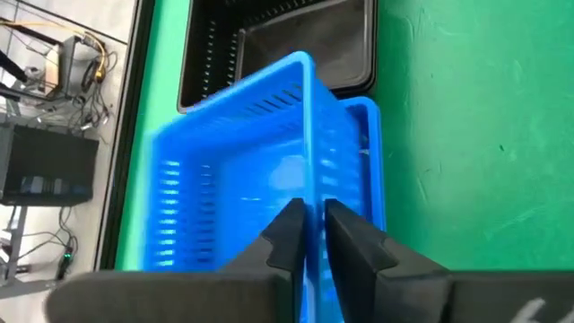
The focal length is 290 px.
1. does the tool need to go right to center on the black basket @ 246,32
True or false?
false
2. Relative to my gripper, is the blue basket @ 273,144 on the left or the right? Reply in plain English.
Compared with the jaws, the blue basket @ 273,144 is off to the left.
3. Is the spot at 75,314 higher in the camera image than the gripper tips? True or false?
False.
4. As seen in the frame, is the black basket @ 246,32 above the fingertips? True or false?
True.
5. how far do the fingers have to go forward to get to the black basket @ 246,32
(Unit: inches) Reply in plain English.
The along-axis distance from the fingertips to the black basket @ 246,32 works out to 8.0 inches.
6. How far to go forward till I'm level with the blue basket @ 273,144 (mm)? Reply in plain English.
The blue basket @ 273,144 lies ahead of the gripper tips, along the gripper axis, by 86 millimetres.
